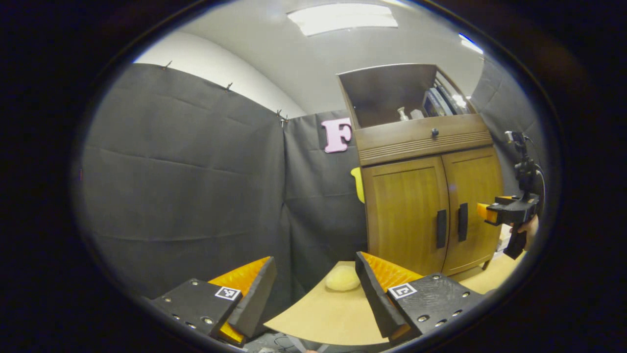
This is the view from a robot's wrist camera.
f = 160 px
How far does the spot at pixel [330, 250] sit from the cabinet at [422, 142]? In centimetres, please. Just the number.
89.1
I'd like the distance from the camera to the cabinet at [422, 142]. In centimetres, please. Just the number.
36.8
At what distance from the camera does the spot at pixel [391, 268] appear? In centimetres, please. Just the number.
9.1
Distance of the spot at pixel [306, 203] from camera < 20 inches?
nope
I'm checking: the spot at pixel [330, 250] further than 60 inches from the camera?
nope
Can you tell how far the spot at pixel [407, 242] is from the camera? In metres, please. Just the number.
0.369
